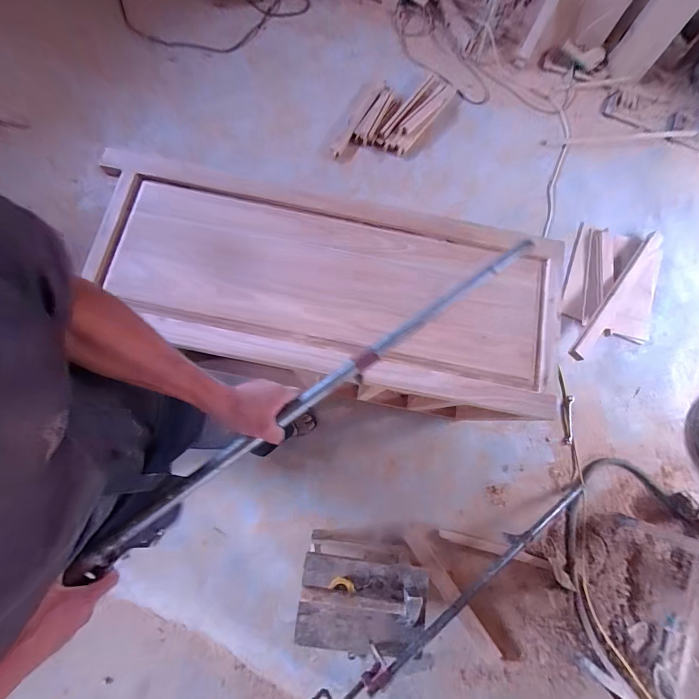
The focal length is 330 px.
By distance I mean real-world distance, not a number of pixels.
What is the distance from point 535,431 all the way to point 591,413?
0.26 meters

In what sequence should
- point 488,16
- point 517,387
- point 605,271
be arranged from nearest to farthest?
point 517,387 → point 605,271 → point 488,16

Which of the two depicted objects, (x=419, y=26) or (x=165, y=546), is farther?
(x=419, y=26)

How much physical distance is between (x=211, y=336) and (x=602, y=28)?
7.504 ft

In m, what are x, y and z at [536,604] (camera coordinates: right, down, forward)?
(0.668, 0.909, 1.168)

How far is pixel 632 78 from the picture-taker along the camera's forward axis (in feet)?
5.45

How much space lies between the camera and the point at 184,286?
78.5 cm

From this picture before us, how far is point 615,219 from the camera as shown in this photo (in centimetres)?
149.8

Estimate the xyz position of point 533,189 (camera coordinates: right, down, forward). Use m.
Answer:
(0.937, -0.817, 1.673)

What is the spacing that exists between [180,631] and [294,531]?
0.50 m

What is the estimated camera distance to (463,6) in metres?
1.73

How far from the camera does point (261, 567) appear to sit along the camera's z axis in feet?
3.94

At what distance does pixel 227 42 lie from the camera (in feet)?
6.58

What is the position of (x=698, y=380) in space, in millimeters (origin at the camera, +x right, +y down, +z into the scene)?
(1494, 132, 1403)

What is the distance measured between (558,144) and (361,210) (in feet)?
4.74

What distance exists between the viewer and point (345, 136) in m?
1.80

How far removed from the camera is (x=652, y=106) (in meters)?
1.66

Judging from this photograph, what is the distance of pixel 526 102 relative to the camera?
170.9 cm

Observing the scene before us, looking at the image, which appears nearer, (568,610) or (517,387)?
(517,387)

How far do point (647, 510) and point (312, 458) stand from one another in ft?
4.31

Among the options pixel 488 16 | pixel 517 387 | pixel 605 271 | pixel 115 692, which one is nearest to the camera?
pixel 517 387

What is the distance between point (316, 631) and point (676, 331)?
184.9 centimetres

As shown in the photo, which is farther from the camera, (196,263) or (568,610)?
(568,610)
